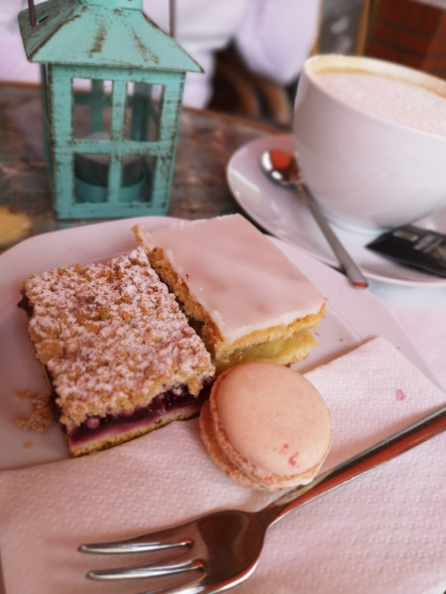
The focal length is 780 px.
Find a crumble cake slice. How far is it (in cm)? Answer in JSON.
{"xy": [114, 350], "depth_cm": 26.9}
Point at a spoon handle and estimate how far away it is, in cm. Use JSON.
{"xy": [334, 243], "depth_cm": 37.1}
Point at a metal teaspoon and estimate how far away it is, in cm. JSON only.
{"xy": [293, 179], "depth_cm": 42.0}
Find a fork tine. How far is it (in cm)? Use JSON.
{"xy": [147, 570], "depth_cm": 23.1}
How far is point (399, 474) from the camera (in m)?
0.273
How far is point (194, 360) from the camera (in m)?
0.271
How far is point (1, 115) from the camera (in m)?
0.430
